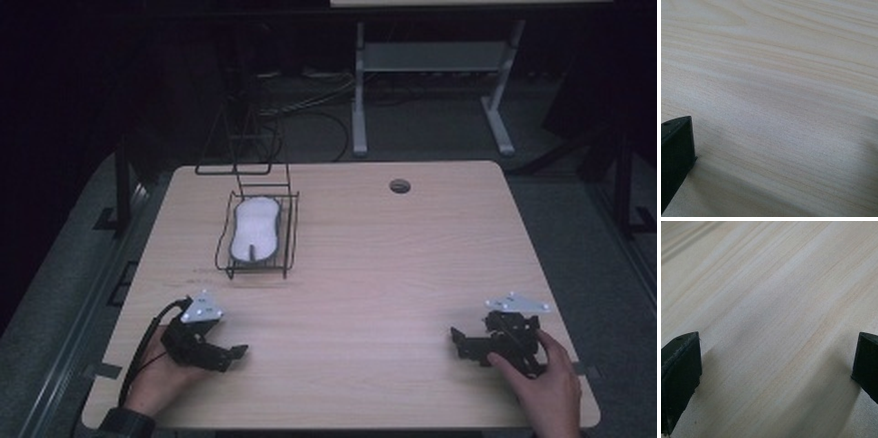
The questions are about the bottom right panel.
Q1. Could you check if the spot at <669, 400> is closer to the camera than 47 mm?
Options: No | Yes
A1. No

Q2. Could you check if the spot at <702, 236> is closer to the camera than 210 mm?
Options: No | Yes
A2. Yes

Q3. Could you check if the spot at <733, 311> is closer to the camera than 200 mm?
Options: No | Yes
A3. Yes

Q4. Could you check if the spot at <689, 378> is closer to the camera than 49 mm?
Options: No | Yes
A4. No

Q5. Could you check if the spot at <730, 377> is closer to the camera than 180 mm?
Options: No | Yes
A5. Yes

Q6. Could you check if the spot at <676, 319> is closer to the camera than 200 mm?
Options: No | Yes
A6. Yes

